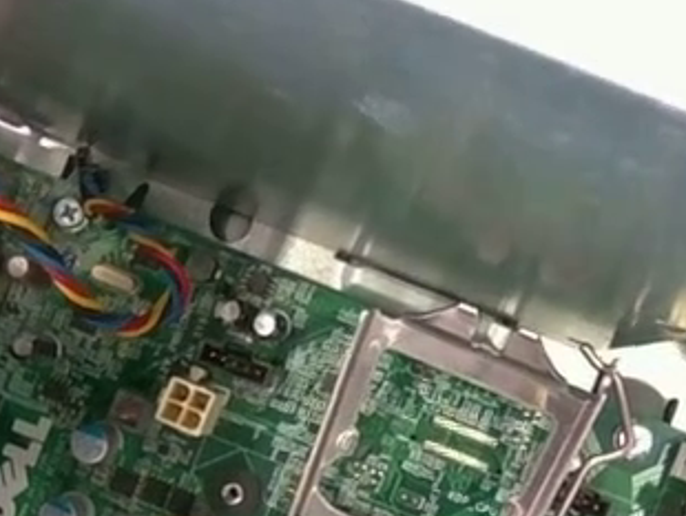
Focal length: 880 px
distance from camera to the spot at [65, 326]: 199 mm
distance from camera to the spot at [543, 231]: 99 mm
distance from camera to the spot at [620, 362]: 196 mm
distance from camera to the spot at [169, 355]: 196 mm
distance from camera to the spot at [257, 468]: 191 mm
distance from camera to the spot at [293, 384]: 193 mm
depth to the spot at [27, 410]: 197 mm
